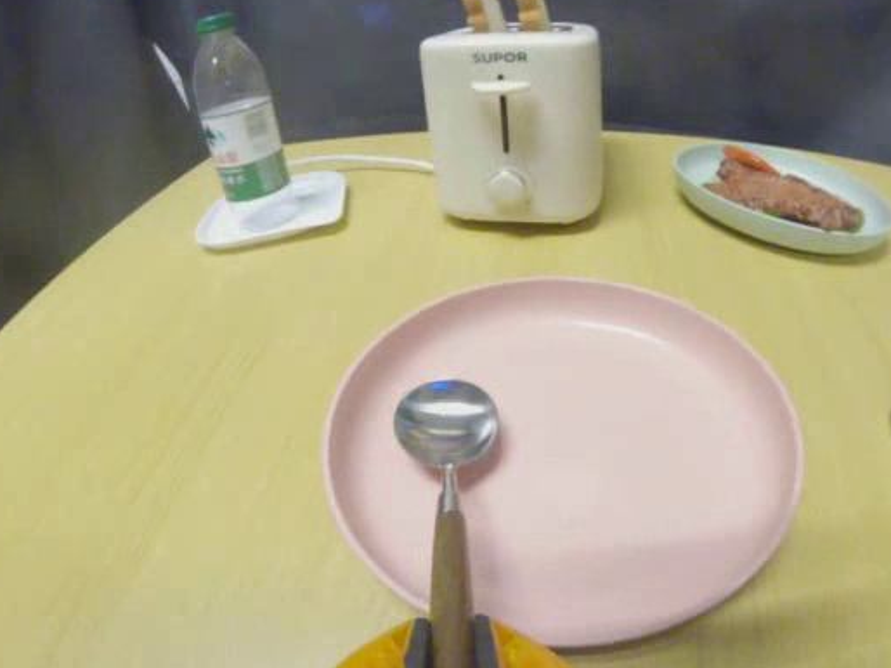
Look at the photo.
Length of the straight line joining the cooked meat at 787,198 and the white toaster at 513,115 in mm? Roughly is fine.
approximately 230 mm
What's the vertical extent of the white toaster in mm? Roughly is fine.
approximately 167 mm
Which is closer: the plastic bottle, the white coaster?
the plastic bottle
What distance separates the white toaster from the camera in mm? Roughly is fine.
approximately 345 mm
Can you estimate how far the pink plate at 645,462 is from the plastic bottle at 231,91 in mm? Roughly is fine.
approximately 442 mm
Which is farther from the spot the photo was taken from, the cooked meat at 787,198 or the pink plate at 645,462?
the cooked meat
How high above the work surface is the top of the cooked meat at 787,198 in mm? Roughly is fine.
approximately 49 mm
